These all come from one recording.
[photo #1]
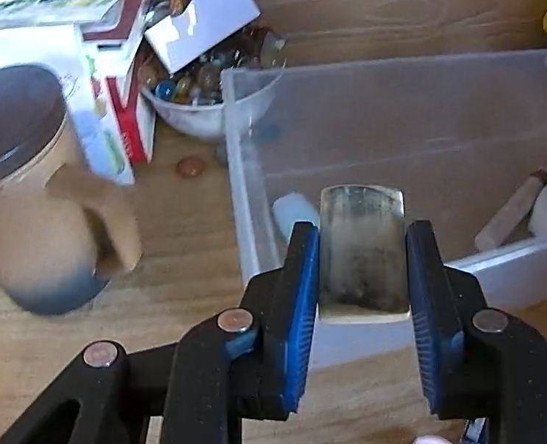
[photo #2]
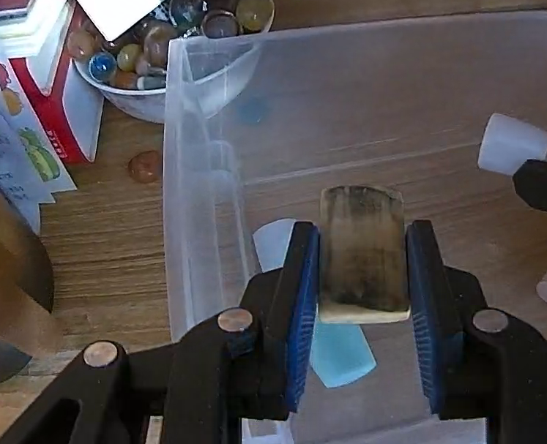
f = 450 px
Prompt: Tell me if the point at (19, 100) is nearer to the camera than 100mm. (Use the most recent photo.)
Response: No.

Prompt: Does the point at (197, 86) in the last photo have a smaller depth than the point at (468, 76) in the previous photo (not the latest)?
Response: Yes.

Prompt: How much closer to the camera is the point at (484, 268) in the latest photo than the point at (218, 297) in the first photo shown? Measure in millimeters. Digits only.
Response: 65

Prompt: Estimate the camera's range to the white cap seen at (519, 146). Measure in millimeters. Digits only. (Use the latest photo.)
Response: 132

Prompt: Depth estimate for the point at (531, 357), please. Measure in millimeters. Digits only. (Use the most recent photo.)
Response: 67

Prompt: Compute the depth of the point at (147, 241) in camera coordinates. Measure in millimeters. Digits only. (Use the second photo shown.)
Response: 210

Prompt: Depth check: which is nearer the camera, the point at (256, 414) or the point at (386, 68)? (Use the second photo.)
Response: point at (256, 414)

